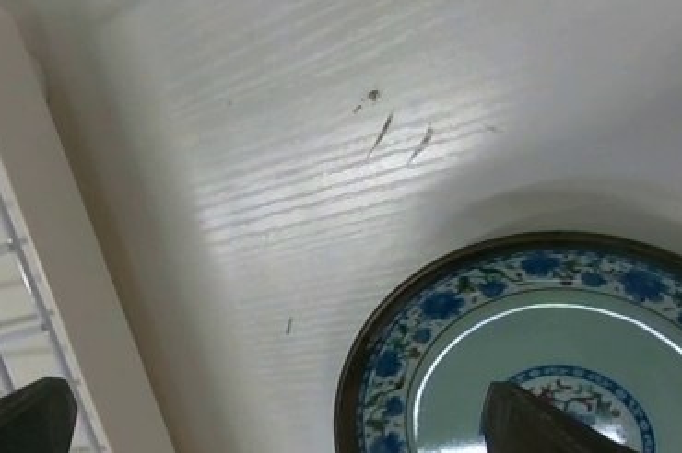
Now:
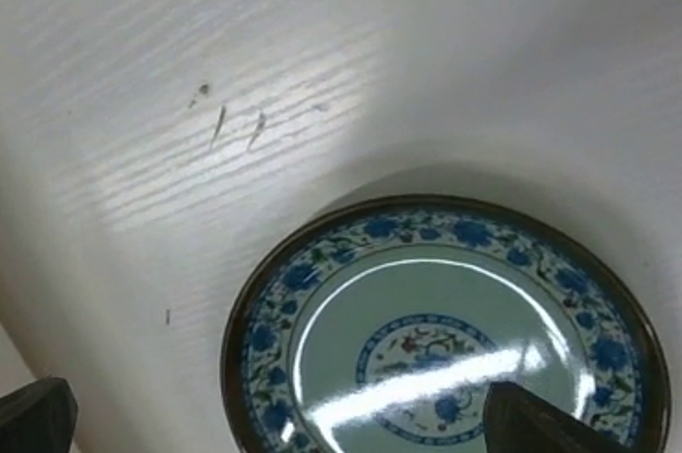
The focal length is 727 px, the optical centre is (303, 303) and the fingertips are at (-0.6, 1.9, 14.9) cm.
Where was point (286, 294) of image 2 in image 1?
[422, 320]
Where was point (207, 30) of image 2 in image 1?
[388, 34]
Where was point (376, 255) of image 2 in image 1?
[529, 293]
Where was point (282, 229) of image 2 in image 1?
[431, 251]
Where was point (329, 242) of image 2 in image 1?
[479, 272]
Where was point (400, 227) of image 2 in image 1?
[562, 267]
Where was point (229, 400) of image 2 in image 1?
[340, 424]
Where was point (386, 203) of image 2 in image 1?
[552, 238]
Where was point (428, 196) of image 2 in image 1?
[602, 236]
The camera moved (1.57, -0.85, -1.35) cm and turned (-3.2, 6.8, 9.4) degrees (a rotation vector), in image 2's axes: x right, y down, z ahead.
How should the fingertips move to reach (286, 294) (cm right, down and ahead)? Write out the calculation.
Same point in image 1: (422, 320)
Lens distortion: small
With the camera's turn undone = (422, 320) rotated by (3.2, -6.8, -9.4) degrees = (333, 267)
Parallax in x = 333 - 286 = 47 px
Pixels from centre = 333 - 303 = 30 px
Depth = (focal length * move right - pixels from centre * move ahead) / parallax = (727 * 1.57 - 30 * (-1.35)) / 47 = (1141.39 - (-40.5)) / 47 = 1181.89 / 47 = 25.1 cm
Right of the camera = (x - centre x) * depth / focal length = (286 - 303) * 25.1 / 727 = -0.6 cm
Down from the camera = (y - centre y) * depth / focal length = (294 - 303) * 25.1 / 727 = -0.3 cm
From the fingertips = (right, down, depth) - fingertips = (-0.6, -0.3, 25.1) - (-0.6, 1.9, 14.9) = (0.0, -2.2, 10.2) cm
If I closed now, would that point be between the fingertips? no
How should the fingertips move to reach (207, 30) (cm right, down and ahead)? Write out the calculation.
Same point in image 1: (388, 34)
Lens distortion: small
With the camera's turn undone = (388, 34) rotated by (3.2, -6.8, -9.4) degrees = (253, -16)
Parallax in x = 253 - 207 = 46 px
Pixels from centre = 253 - 303 = -50 px
Depth = (focal length * move right - pixels from centre * move ahead) / parallax = (727 * 1.57 - (-50) * (-1.35)) / 46 = (1141.39 - 67.5) / 46 = 1073.89 / 46 = 23.3 cm
Right of the camera = (x - centre x) * depth / focal length = (207 - 303) * 23.3 / 727 = -3.1 cm
Down from the camera = (y - centre y) * depth / focal length = (30 - 303) * 23.3 / 727 = -8.7 cm
From the fingertips = (right, down, depth) - fingertips = (-3.1, -8.7, 23.3) - (-0.6, 1.9, 14.9) = (-2.5, -10.6, 8.4) cm
If I closed now, would that point be between the fingertips? no
